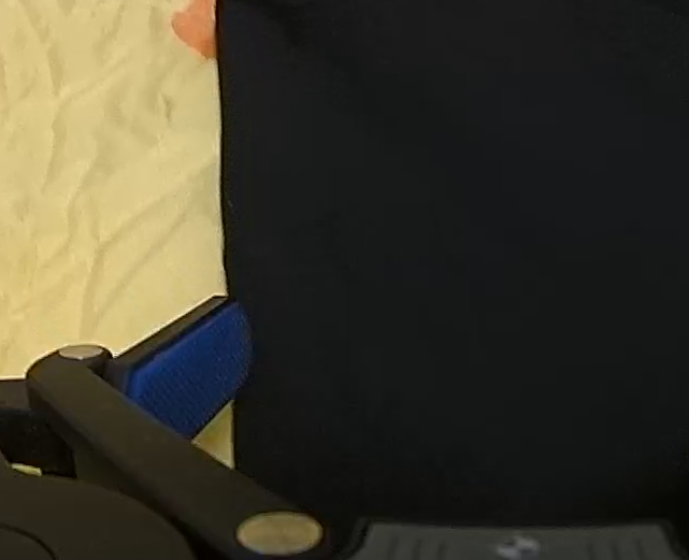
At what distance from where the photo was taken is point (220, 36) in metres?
0.231

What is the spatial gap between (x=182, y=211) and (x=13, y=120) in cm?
8.3

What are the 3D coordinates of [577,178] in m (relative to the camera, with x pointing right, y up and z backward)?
(0.054, 0.023, -0.179)

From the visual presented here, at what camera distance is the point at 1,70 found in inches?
10.46

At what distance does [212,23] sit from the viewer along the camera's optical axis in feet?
0.827

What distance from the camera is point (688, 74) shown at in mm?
183

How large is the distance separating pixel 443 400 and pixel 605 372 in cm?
3.4

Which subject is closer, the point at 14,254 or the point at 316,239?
the point at 316,239

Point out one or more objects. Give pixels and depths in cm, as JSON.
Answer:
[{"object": "yellow bedspread", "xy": [0, 72], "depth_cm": 26.5}, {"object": "black pants", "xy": [646, 128], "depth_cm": 18.0}]

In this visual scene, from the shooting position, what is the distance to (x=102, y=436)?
86 millimetres

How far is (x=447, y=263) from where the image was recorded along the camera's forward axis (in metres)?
0.177

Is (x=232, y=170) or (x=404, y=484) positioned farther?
(x=232, y=170)

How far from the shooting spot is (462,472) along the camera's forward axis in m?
0.155

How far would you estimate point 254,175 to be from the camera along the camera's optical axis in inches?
7.92

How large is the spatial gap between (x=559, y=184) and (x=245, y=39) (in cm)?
10.3

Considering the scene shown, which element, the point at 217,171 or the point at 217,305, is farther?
the point at 217,171

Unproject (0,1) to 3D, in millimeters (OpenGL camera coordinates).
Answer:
(-145, 103, -291)

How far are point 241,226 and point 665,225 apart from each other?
100 mm
